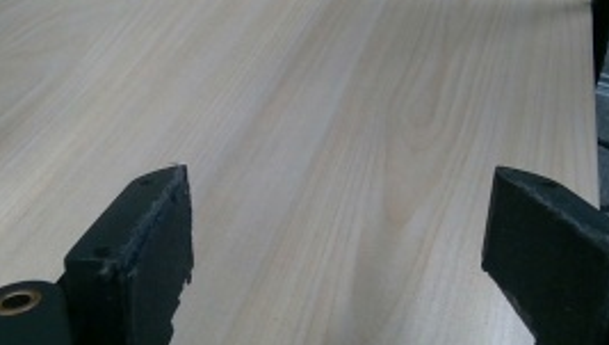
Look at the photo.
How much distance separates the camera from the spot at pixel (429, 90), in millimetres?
222

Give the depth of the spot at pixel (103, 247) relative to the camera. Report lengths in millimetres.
71

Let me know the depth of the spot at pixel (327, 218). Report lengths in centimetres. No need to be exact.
18

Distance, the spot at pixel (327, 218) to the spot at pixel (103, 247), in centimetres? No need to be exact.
11

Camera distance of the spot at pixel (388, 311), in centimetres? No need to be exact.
15

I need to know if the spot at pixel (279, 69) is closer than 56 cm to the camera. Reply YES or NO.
YES

